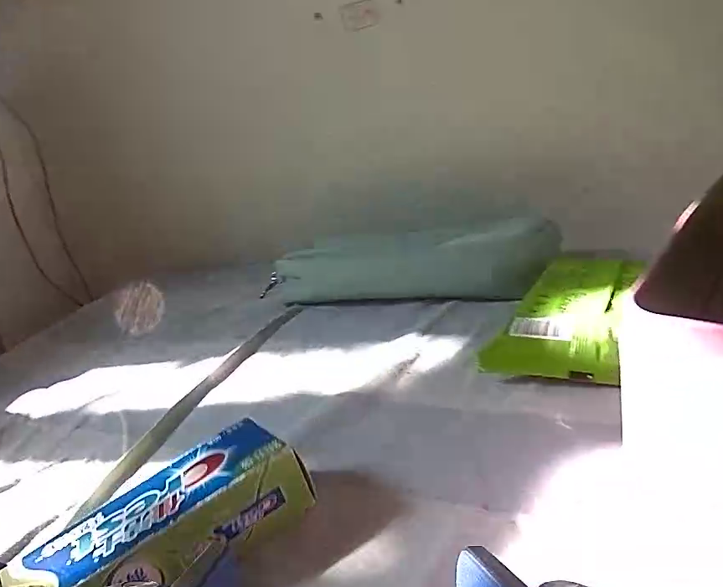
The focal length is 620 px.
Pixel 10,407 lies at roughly 0.432 meters from the camera.
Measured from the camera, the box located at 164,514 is 0.198 meters away.
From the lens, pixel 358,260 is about 0.421 meters away.
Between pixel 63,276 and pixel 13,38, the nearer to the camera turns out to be pixel 13,38.
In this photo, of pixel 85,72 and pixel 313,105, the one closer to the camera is pixel 313,105.
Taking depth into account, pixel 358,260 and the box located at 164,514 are 0.251 meters apart.
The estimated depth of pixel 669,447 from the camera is 0.169 meters.
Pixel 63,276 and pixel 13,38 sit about 0.341 meters from each other.
